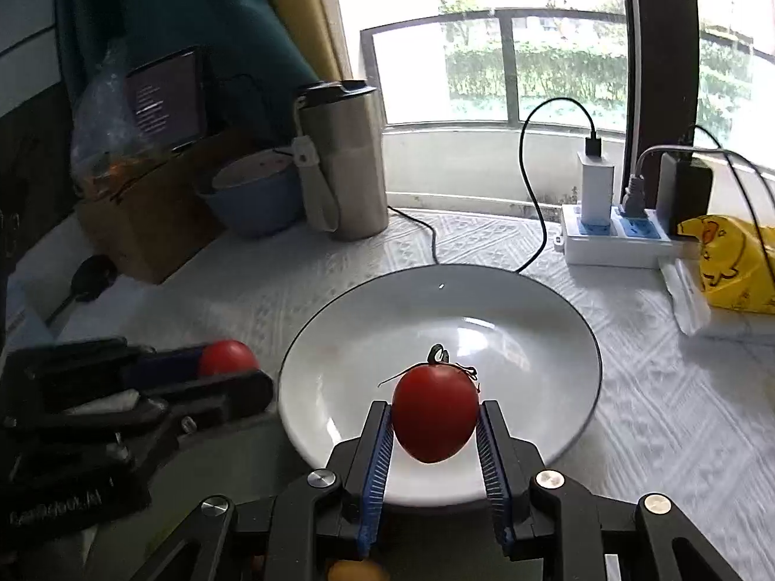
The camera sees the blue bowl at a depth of 35.1 cm.
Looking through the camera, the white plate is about 21.2 cm away.
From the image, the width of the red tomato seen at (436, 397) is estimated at 2.6 cm.
